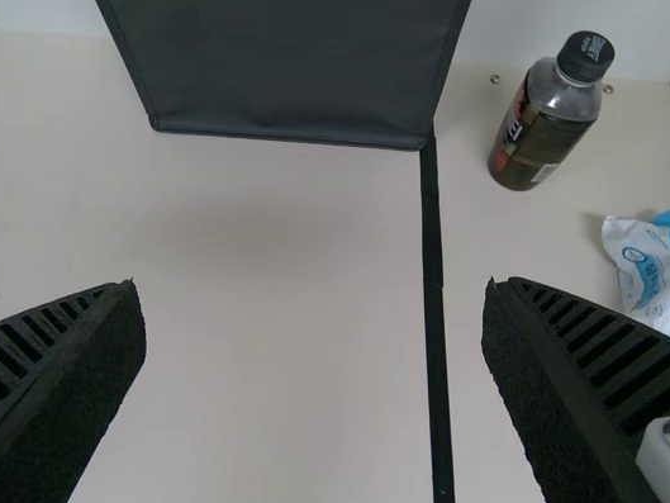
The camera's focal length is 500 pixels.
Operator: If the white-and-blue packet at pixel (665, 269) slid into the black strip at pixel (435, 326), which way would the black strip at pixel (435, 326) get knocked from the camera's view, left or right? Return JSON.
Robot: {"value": "left"}
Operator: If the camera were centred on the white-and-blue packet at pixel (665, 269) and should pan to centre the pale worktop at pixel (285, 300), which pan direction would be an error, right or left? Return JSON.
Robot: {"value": "right"}
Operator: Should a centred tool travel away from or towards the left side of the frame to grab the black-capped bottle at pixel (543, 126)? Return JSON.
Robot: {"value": "away from"}
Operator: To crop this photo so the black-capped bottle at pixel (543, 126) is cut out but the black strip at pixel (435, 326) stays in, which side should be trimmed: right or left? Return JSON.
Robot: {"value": "right"}
